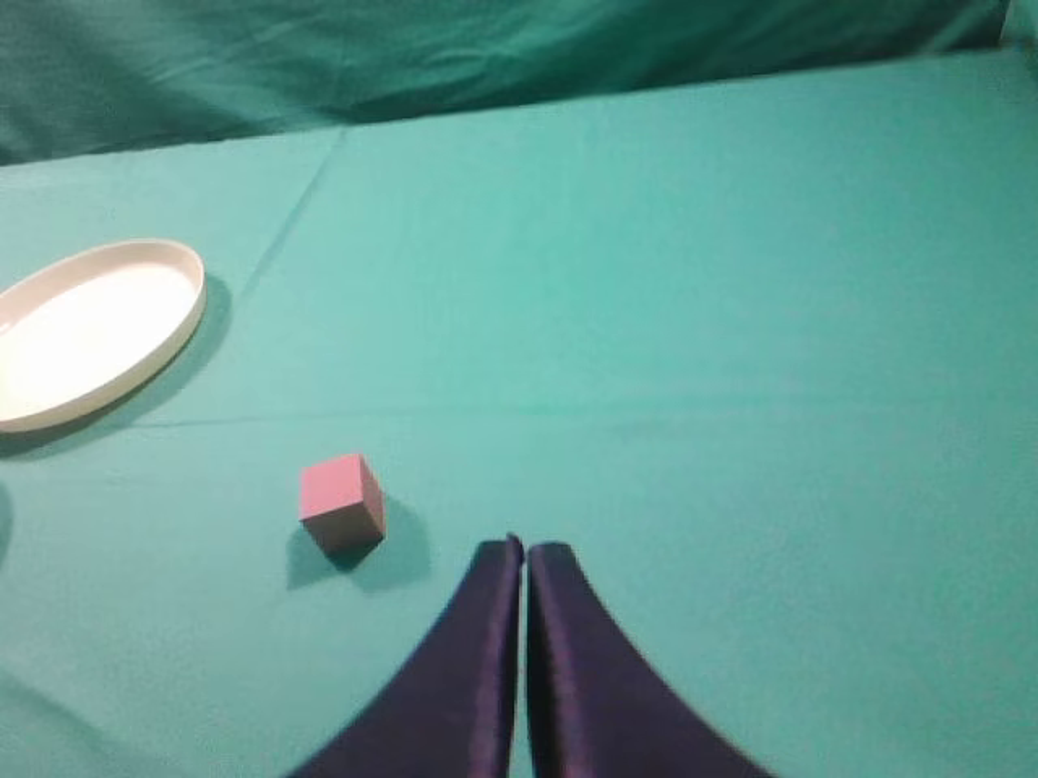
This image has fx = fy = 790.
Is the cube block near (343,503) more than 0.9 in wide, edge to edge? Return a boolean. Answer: true
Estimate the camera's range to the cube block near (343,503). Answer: Around 35.5 cm.
